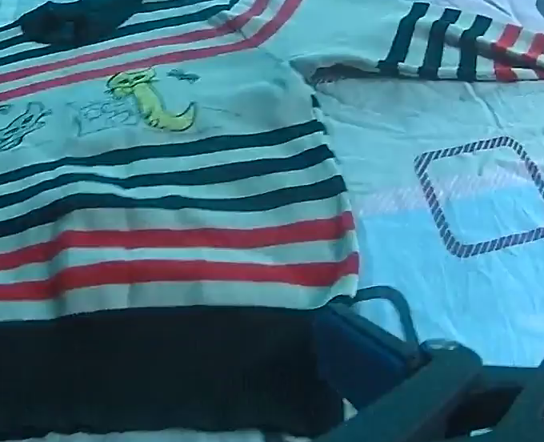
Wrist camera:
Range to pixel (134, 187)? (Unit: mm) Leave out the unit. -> 461
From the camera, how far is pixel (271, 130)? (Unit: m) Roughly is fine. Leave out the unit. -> 0.50
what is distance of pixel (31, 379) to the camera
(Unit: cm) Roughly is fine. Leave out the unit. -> 35
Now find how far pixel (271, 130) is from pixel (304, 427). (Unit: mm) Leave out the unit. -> 258
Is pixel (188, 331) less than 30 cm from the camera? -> no
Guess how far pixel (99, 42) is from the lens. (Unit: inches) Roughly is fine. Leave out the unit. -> 25
